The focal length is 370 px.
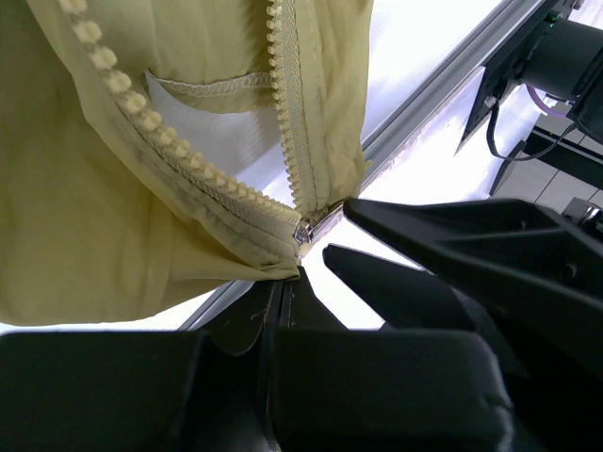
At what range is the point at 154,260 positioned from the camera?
113 millimetres

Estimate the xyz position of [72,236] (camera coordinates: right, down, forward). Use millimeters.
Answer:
(-63, 2, 101)

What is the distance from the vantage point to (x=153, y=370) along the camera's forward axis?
0.104ft

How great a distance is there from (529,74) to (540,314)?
35.4cm

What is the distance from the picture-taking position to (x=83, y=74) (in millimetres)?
81

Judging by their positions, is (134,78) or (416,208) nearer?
(134,78)

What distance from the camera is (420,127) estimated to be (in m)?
0.29

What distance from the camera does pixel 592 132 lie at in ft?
1.12

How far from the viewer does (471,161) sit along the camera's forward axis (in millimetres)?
511

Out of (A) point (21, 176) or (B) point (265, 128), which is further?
(B) point (265, 128)

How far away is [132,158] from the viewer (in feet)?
0.31

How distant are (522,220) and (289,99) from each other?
0.11 m

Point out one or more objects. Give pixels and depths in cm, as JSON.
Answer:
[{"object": "metal slider", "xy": [302, 232], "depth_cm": 14.4}]

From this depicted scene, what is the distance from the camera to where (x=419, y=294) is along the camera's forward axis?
0.467 feet

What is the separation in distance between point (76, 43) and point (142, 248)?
0.06 metres

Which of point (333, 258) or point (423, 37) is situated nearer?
point (333, 258)

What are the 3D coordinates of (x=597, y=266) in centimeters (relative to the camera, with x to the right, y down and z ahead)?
(9.5, 1.2, 11.7)

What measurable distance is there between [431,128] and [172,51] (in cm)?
25.0
